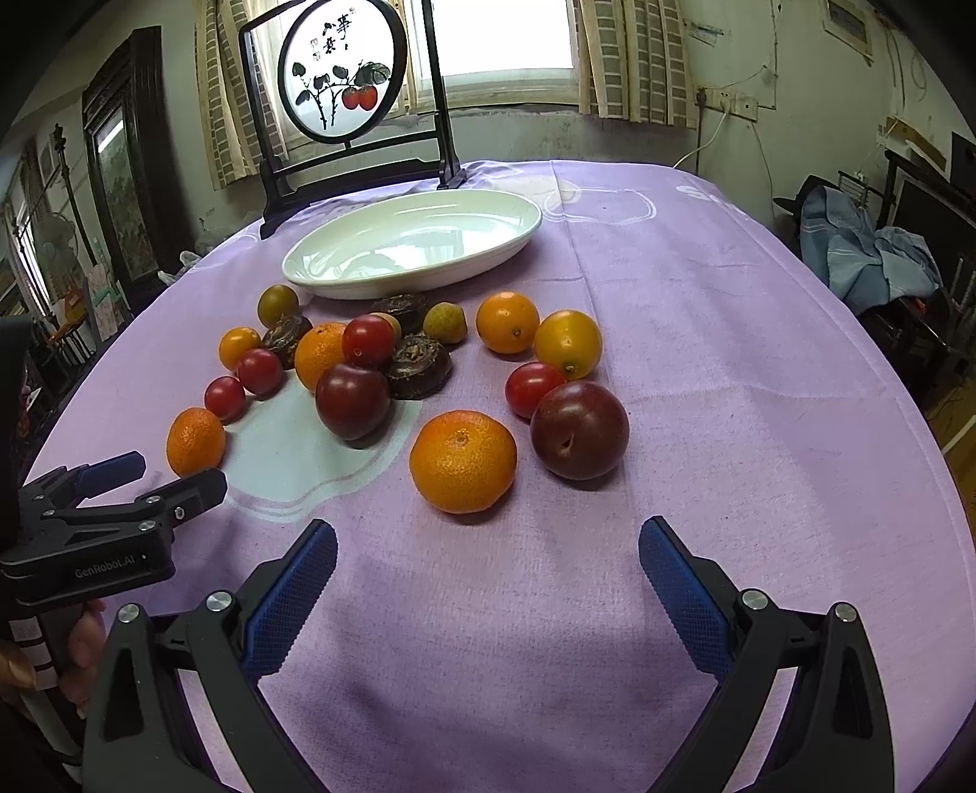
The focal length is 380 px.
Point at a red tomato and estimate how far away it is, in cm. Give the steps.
Location: (530, 381)
Edge pixels: (510, 406), (550, 365)
Span in the image = sqrt((550 - 510)^2 + (406 - 365)^2) = 57 px
Actual span: about 2.7 cm
Depth = focal length * actual span / span in the image = 380 * 2.7 / 57 = 18.0 cm
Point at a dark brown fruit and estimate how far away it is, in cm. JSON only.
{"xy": [581, 427], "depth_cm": 14.1}
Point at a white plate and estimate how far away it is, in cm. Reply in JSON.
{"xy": [438, 238], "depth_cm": 35.6}
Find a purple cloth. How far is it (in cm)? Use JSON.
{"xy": [503, 651], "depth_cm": 11.3}
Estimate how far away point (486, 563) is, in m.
0.137
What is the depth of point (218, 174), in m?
0.841
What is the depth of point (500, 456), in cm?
14.0
